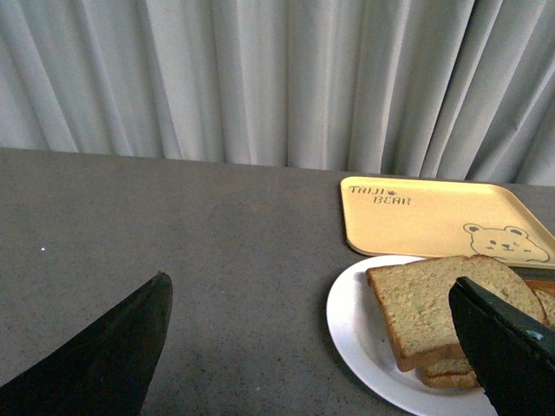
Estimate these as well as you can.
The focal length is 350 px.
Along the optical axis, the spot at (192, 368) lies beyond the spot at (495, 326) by 9.7 inches.
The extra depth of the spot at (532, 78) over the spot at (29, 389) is 20.0 inches.
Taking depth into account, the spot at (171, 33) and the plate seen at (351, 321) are 21.7 inches apart.
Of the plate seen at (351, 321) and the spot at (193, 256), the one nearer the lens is the plate seen at (351, 321).
